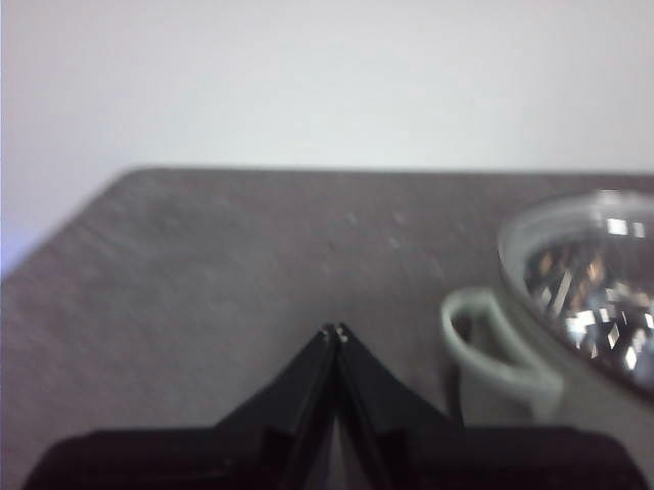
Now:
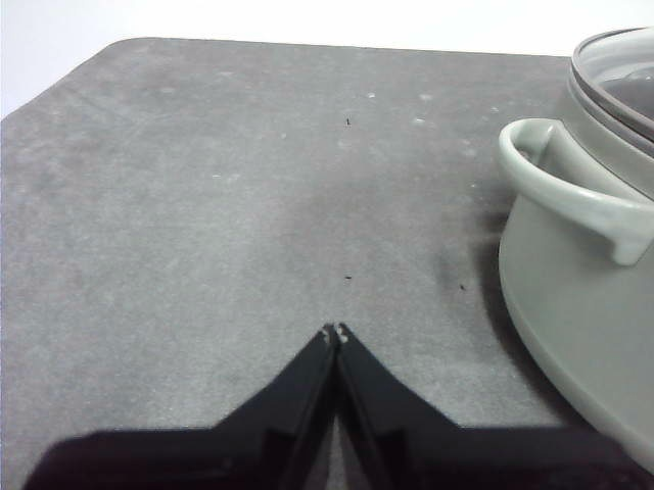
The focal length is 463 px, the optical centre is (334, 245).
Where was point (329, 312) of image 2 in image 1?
hidden
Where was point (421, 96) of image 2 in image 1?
[396, 218]
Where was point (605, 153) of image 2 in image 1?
[520, 328]
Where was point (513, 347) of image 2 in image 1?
hidden
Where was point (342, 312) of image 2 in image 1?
hidden
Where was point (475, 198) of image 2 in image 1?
hidden
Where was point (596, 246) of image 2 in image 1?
[521, 403]
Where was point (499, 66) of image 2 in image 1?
[465, 185]
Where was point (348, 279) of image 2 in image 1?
hidden
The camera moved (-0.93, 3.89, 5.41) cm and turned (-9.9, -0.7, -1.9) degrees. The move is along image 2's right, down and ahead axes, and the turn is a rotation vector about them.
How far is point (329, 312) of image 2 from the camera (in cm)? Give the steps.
Same point in image 1: hidden, so can't triangulate
Depth: about 27.7 cm
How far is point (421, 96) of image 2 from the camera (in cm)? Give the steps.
Same point in image 1: (396, 218)
Lens distortion: small
Without the rotation = (396, 218) rotated by (9.9, 0.7, 1.9) degrees = (406, 138)
Shift in y = 138 - 96 = 42 px
Pixels from centre = 138 - 245 = -107 px
Depth = (focal length * move down - pixels from centre * move ahead) / shift = (463 * 3.89 - (-107) * 5.41) / 42 = (1801.07 - (-578.87)) / 42 = 2379.94 / 42 = 56.7 cm
